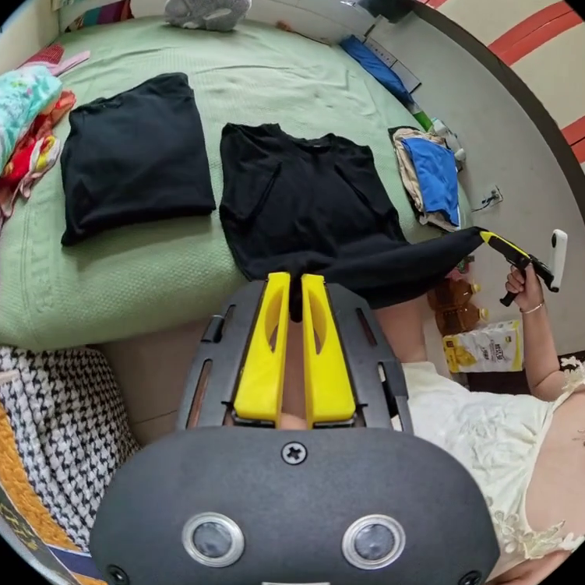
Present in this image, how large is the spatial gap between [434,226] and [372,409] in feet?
2.630

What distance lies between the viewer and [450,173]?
1.888 feet

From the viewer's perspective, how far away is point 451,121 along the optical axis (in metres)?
0.844

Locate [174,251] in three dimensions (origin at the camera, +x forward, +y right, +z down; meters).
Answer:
(0.325, -0.193, -0.065)

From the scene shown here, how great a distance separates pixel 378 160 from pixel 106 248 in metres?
0.739

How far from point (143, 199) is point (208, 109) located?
0.310 metres

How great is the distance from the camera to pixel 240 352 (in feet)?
0.259

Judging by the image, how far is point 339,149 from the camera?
0.512 meters

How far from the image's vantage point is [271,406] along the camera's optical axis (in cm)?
6.4

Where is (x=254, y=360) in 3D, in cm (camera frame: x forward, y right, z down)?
(7.7, -1.4, 2.5)

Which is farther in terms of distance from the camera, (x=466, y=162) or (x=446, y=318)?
(x=446, y=318)

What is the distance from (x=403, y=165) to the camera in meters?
0.591

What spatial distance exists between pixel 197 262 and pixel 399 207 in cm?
55.7

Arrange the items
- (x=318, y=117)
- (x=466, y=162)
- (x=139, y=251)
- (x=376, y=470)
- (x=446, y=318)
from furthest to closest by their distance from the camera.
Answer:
(x=446, y=318) → (x=466, y=162) → (x=318, y=117) → (x=139, y=251) → (x=376, y=470)

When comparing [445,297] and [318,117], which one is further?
[445,297]

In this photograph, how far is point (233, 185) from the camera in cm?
37.7

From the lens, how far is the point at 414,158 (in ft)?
1.791

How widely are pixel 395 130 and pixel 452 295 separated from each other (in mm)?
1007

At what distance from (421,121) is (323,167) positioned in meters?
1.195

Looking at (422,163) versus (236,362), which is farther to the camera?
(422,163)

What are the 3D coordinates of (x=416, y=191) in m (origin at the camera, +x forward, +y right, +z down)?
(0.556, 0.376, -0.307)

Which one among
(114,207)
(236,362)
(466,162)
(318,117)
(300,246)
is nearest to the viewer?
(236,362)

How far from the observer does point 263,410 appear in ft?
0.207
